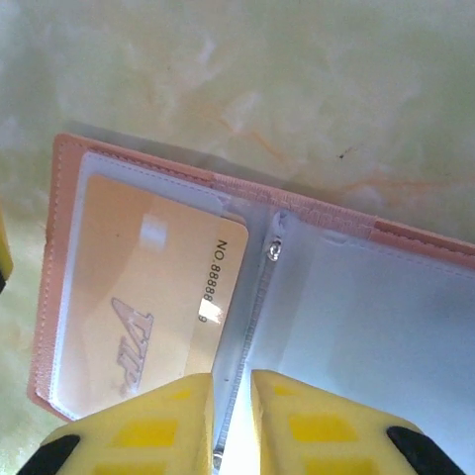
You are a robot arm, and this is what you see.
What's the approach distance from the fingertips to the tan-gold credit card at pixel (158, 259) (meters)? Reply in plain English.
Along the tool axis, the tan-gold credit card at pixel (158, 259) sits beyond the tool tip by 0.037 m.
Which ways, and how much each, should the gripper shift so its fingertips land on the brown wallet at pixel (401, 319) (meters)? Reply in plain English.
The fingertips will meet the brown wallet at pixel (401, 319) after a gripper-frame move of 0.042 m right, 0.014 m up and 0.009 m forward.
Is the tan-gold credit card at pixel (158, 259) left or right of the robot hand? Reply in plain English.
In this image, the tan-gold credit card at pixel (158, 259) sits on the gripper's left.
